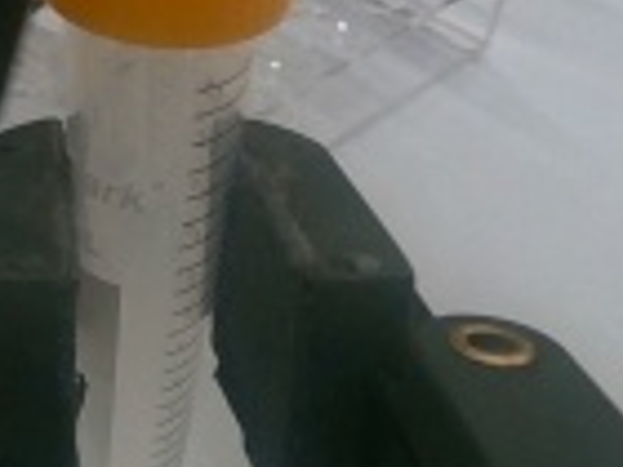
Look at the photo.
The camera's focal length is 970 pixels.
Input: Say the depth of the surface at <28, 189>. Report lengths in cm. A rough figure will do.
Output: The depth is 8 cm.
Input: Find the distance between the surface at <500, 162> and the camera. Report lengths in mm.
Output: 269 mm or so.
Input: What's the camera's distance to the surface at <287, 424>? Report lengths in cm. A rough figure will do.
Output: Around 8 cm.
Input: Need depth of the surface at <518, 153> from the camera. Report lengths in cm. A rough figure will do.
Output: Roughly 27 cm from the viewpoint.
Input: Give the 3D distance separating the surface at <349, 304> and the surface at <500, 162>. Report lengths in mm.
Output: Straight line: 202 mm.
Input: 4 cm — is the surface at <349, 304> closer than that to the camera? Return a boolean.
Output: False
